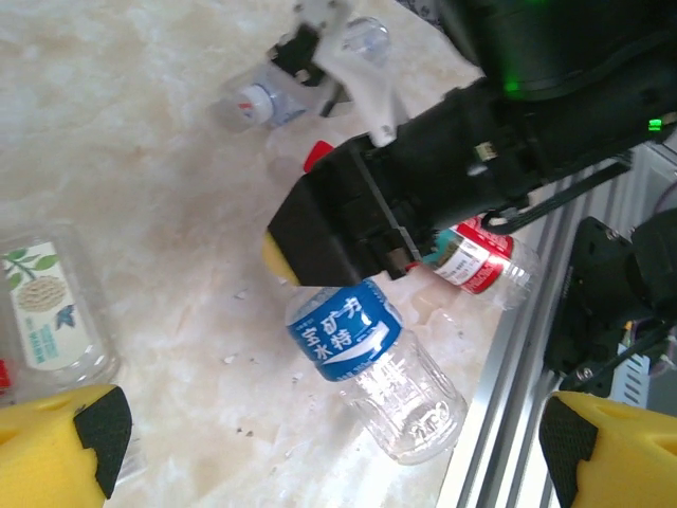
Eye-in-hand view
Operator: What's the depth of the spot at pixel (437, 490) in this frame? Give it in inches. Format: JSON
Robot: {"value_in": 12.7}
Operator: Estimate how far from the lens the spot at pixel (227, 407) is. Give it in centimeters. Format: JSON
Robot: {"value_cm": 30.1}
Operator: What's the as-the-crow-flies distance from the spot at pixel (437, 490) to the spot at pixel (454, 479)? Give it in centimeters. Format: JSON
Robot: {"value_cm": 1.8}
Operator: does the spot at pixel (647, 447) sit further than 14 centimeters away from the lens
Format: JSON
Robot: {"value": false}
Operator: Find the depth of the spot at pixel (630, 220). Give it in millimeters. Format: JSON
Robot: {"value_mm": 506}
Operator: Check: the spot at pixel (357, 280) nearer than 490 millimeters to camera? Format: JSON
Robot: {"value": true}
